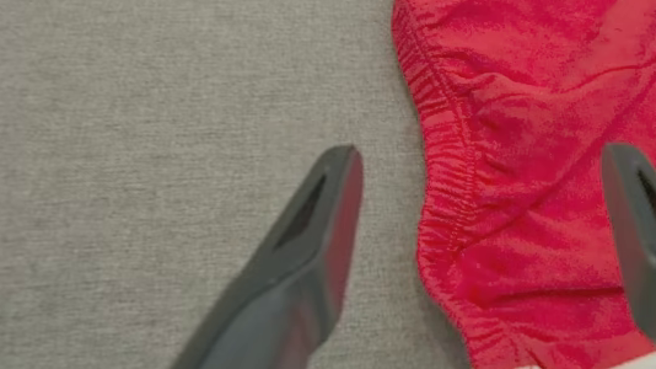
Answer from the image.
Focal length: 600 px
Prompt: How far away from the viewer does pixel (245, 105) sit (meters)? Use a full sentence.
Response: The camera is separated from pixel (245, 105) by 0.243 meters.

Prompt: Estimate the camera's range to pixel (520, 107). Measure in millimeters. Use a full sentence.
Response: The estimated depth of pixel (520, 107) from the camera is 197 millimeters.

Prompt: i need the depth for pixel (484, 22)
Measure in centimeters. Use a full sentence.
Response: Pixel (484, 22) sits 22.6 centimeters from the camera.

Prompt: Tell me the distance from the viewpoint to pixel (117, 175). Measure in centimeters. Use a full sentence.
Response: Pixel (117, 175) appears at a camera distance of 22.7 centimeters.

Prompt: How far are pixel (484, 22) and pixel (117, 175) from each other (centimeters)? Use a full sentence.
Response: The Euclidean distance from pixel (484, 22) to pixel (117, 175) measures 13.9 centimeters.

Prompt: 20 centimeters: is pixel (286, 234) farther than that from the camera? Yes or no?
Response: no

